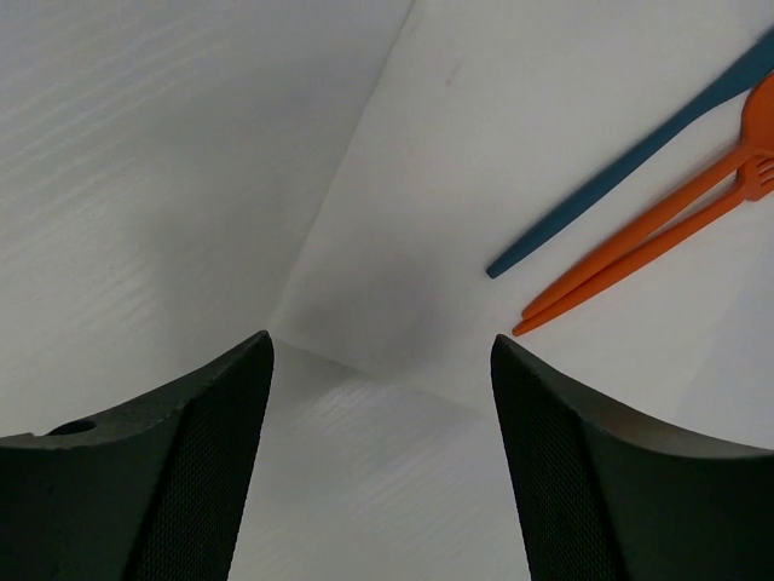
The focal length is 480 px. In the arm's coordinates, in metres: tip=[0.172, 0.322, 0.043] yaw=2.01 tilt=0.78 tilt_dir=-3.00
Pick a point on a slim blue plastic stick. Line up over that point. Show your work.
Slim blue plastic stick: at (754, 67)
Where the gripper would land: (358, 327)
Gap right in the picture ~ 0.178 m
Gap up in the picture ~ 0.109 m
Picture right, in the arm's axes = (cos(yaw), sin(yaw)) = (cos(2.01), sin(2.01)) = (-0.425, 0.905)
Picture up, in the arm's axes = (-sin(yaw), cos(yaw)) = (-0.905, -0.425)
Move = gap right * picture right + gap up * picture up = 0.178 * (-0.425, 0.905) + 0.109 * (-0.905, -0.425) = (-0.174, 0.115) m
New position = tip + move = (0.172, 0.322) + (-0.174, 0.115) = (-0.002, 0.437) m
Length of the move = sqrt((-0.174)**2 + 0.115**2) = 0.209 m
Lined up to begin with (within 0.02 m)? 0.209 >= 0.02, so no
